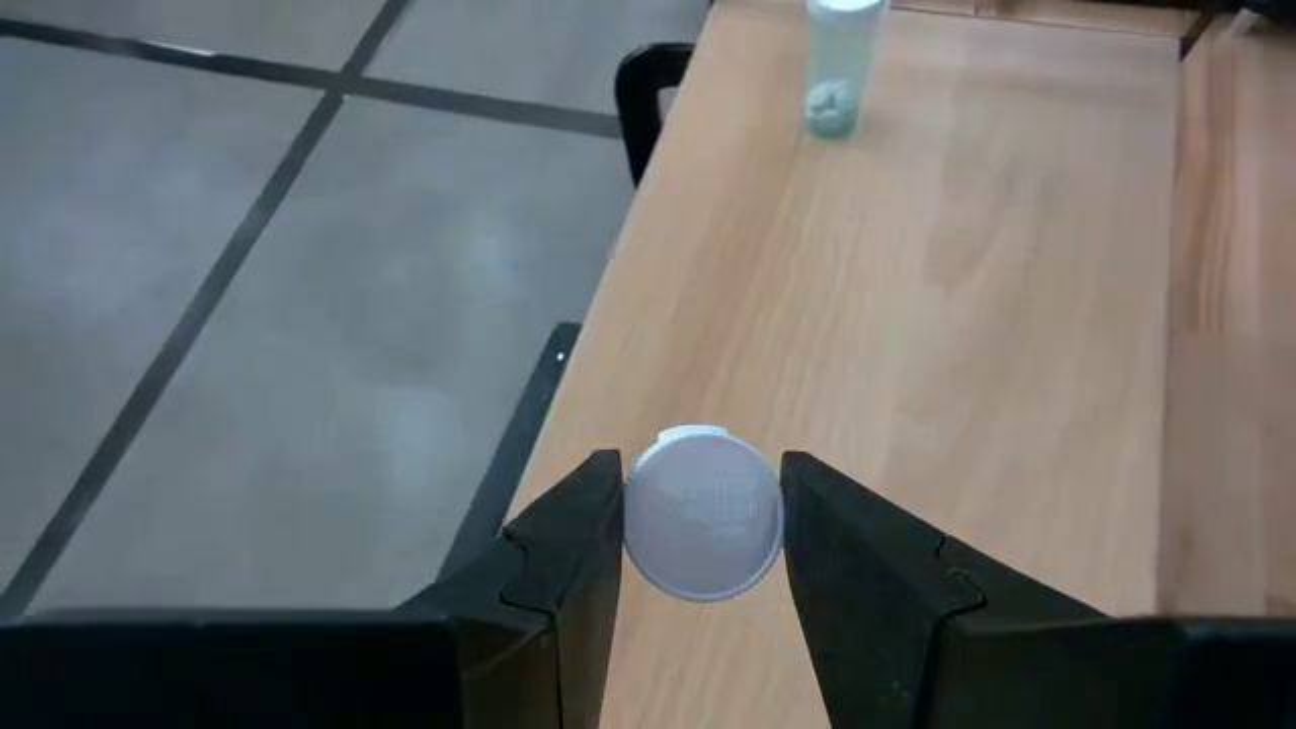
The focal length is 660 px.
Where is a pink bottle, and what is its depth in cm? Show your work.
Location: (703, 515)
Edges: (703, 426), (703, 602)
Apparent size = 602 - 426 = 176 px
Actual size ≈ 2.7 cm
Depth = focal length · actual size / apparent size = 660 · 2.7 / 176 = 10.1 cm
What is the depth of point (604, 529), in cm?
7.9
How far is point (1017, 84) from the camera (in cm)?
26.6
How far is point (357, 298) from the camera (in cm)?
150.4
